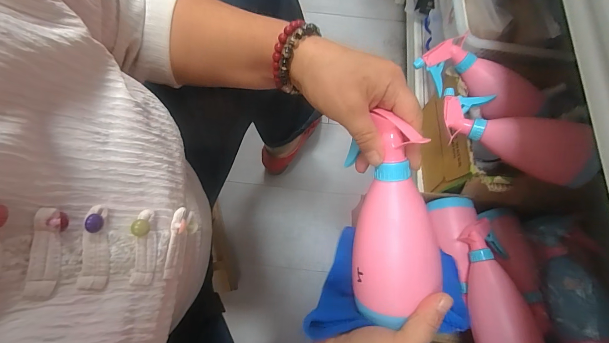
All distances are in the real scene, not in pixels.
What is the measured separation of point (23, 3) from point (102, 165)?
0.311 ft

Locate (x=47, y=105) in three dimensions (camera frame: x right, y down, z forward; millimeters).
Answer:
(-150, -39, 182)

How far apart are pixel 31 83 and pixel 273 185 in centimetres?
65.5

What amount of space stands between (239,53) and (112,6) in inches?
4.28

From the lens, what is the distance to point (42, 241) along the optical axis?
0.588 ft

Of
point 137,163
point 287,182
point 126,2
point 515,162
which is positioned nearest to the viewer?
point 137,163

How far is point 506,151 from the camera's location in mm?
433

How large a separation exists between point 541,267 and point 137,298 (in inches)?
21.19

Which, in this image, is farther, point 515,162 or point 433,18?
point 433,18

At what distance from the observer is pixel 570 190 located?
1.457ft

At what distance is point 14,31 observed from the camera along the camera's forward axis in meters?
0.155

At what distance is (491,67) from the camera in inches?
18.39

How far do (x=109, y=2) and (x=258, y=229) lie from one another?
597mm

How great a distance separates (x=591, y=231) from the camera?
18.90 inches

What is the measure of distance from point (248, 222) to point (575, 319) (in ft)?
2.069

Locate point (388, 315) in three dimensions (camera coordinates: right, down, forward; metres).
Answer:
(0.075, 0.128, 0.274)

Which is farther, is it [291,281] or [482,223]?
[291,281]

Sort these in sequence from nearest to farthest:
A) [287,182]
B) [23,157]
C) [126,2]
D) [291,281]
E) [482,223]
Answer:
1. [23,157]
2. [126,2]
3. [482,223]
4. [291,281]
5. [287,182]

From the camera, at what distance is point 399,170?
10.33 inches

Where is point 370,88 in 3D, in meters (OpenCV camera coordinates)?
(0.053, -0.067, 0.250)

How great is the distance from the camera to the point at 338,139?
0.863 metres

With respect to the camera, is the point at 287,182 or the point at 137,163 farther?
the point at 287,182

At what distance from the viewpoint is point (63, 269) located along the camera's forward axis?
0.186 meters
